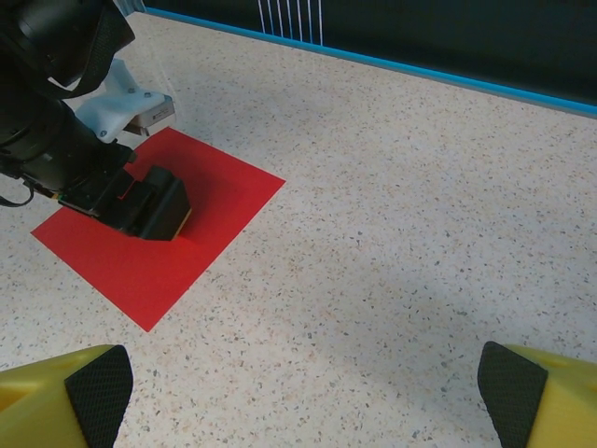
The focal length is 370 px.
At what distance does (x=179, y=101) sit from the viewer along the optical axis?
49.6 centimetres

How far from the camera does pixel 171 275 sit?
0.334 m

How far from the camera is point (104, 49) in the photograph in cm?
22.9

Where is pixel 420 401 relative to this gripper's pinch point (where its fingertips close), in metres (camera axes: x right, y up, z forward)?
(0.082, -0.086, 0.158)

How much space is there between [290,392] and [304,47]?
1.596ft

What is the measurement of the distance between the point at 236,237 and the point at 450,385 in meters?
0.218

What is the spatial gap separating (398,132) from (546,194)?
160mm

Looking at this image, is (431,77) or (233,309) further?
(431,77)

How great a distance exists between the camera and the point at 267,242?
1.128ft

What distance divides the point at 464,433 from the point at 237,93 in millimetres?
449

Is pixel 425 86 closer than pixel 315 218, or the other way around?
pixel 315 218

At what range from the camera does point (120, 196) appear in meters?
0.289

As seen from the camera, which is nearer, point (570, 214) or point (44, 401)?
point (44, 401)

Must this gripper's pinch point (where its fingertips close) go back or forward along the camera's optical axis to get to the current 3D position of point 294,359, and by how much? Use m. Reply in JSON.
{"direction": "forward", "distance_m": 0.184}

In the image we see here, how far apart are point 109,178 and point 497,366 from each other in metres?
0.282

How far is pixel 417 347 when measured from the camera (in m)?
0.273

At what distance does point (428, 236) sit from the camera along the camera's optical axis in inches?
12.92

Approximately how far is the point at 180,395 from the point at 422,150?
32.7 cm

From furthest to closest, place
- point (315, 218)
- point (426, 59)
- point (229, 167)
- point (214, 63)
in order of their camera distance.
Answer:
point (214, 63) → point (426, 59) → point (229, 167) → point (315, 218)

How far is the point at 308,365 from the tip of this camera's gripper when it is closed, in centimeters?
19.4

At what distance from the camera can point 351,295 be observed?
0.303m

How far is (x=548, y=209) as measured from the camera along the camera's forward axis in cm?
33.2

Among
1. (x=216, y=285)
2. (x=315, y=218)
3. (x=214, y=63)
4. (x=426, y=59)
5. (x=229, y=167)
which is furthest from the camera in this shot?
(x=214, y=63)

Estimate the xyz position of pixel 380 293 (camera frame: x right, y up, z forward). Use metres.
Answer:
(0.066, -0.054, 0.302)

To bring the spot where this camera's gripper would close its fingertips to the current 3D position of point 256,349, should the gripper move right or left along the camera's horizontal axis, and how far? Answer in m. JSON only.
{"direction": "left", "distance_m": 0.035}

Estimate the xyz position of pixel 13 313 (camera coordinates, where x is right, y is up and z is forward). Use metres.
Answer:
(-0.260, -0.077, 0.328)

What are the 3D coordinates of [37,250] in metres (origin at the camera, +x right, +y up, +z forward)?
(-0.267, -0.023, 0.368)
